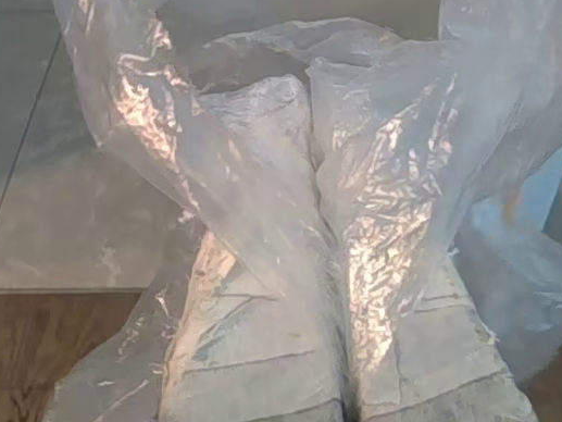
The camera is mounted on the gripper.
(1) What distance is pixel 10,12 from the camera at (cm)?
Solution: 129.3 cm
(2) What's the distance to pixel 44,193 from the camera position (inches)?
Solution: 39.6 in
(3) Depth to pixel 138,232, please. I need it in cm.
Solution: 95.6 cm
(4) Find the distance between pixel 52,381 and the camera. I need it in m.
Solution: 0.828 m
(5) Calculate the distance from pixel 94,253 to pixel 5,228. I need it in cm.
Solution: 13.9 cm
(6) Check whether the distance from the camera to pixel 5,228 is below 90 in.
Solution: yes
